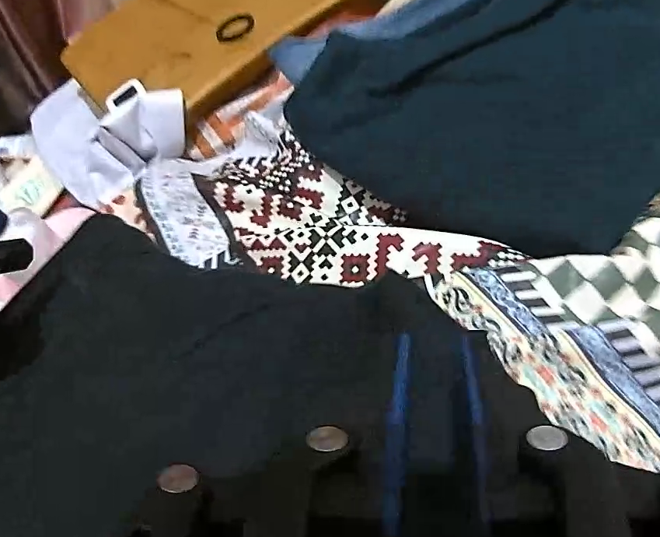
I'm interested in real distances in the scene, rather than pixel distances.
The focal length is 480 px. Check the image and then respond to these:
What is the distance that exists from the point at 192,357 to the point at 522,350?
0.455 ft

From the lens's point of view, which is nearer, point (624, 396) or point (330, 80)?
point (624, 396)

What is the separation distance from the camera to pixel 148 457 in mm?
174

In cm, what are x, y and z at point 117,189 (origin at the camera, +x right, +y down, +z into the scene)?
(-20.7, -7.0, 42.8)

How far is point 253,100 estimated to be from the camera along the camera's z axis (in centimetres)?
47.7

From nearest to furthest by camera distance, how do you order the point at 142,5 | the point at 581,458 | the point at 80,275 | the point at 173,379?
the point at 581,458 → the point at 173,379 → the point at 80,275 → the point at 142,5

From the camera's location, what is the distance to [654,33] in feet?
0.947

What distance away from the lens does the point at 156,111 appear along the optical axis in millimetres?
423

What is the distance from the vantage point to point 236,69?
45.7 cm

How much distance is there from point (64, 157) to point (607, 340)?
2.177 ft

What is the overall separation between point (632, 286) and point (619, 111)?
0.170 meters

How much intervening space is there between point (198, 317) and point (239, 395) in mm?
54

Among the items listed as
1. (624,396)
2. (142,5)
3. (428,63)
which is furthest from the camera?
(142,5)

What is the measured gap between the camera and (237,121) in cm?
47.7

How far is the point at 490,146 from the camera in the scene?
28.5cm

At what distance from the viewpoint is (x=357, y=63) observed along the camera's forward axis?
1.061 feet

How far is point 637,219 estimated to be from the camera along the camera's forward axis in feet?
0.708

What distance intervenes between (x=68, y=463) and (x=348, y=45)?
0.318 meters

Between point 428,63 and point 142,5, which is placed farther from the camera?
point 142,5

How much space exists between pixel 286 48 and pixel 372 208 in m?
0.166

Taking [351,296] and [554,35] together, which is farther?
[554,35]

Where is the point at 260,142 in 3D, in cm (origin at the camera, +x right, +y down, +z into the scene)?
(-5.7, -9.8, 37.1)

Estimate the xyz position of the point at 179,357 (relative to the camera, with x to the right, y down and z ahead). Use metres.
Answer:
(-0.069, 0.040, 0.208)
